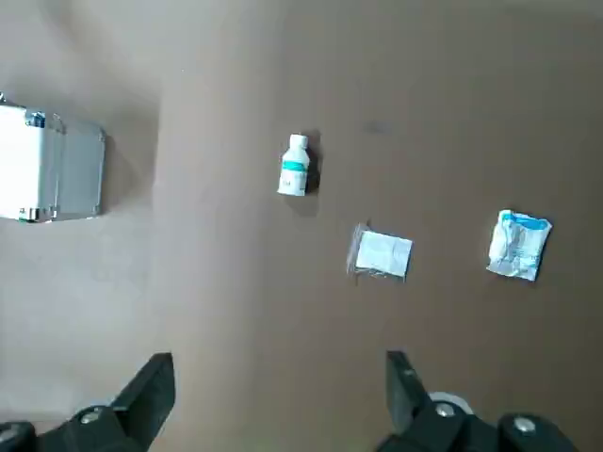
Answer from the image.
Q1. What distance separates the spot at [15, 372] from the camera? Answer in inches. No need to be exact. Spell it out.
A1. twenty-eight inches

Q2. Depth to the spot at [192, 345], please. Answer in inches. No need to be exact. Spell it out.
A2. twenty-seven inches

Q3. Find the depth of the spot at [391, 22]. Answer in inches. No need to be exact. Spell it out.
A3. twenty-four inches

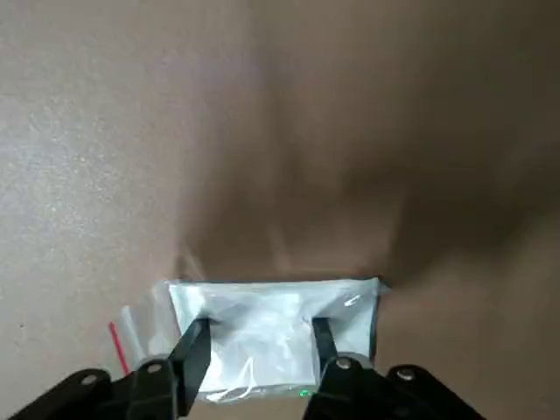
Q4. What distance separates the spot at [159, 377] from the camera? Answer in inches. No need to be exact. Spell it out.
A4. four inches

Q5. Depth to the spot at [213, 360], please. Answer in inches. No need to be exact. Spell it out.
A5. six inches

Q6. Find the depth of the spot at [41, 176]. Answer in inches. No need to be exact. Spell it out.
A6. five inches

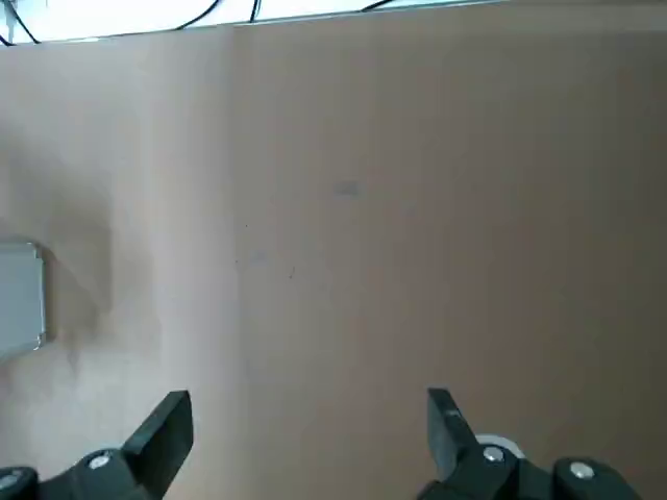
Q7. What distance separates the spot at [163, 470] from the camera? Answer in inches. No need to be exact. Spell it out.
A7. five inches

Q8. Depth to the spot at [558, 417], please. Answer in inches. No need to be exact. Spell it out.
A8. twenty-four inches

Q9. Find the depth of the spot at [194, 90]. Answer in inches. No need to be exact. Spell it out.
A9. twenty-four inches

